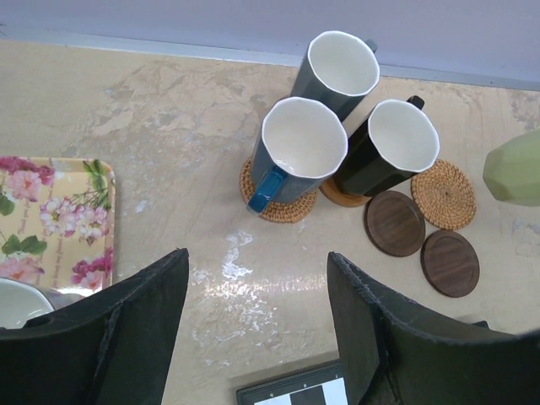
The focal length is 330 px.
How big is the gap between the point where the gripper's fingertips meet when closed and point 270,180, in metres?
0.150

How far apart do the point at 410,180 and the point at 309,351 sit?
0.894 feet

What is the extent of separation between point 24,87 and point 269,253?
33.6 cm

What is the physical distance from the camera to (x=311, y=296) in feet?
1.246

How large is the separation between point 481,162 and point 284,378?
1.440 feet

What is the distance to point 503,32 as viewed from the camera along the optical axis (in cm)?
51.2

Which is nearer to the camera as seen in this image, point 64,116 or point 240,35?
point 64,116

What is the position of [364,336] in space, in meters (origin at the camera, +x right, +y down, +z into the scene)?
(0.024, 0.036, 0.089)

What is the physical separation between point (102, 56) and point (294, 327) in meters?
0.399

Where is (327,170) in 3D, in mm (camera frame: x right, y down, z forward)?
(47, -31, 298)

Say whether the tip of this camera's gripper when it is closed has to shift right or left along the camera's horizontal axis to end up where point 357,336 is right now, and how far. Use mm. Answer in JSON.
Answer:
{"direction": "right", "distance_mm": 32}

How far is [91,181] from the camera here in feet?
1.156

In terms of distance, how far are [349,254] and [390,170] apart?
12.9 centimetres

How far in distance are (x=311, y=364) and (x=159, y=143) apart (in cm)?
30.4

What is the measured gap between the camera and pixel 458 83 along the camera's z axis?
56.2 centimetres

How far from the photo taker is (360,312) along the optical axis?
93 mm

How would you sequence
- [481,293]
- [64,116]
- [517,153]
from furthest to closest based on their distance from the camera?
[481,293]
[64,116]
[517,153]

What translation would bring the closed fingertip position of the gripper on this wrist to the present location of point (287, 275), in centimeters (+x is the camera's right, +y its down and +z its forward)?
(2.2, 5.7, 23.2)

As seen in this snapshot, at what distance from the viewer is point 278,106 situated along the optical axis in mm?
303

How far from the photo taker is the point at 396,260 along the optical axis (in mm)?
423

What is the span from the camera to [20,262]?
312mm

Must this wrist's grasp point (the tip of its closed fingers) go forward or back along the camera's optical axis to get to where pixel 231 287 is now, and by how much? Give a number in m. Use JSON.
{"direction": "forward", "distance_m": 0.212}

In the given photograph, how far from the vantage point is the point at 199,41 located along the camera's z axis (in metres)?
0.463

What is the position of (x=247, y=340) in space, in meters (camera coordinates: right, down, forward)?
(-0.029, 0.143, 0.348)

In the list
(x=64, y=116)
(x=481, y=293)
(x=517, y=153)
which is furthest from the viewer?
(x=481, y=293)

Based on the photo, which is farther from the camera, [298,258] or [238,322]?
[298,258]

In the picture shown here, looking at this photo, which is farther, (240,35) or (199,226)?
(240,35)
